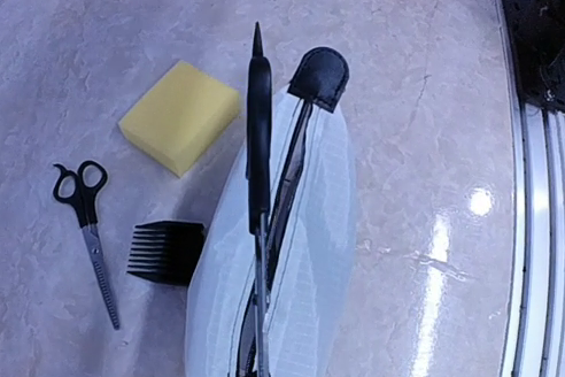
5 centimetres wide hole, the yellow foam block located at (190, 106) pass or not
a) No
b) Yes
a)
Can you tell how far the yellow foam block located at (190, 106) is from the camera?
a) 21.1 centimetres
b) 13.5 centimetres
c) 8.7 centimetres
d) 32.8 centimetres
d)
